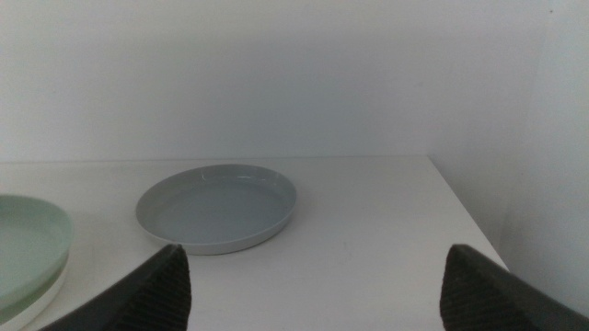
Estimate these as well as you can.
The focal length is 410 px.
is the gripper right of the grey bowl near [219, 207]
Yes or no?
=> yes
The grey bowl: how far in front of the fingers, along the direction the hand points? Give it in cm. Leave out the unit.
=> 36.2
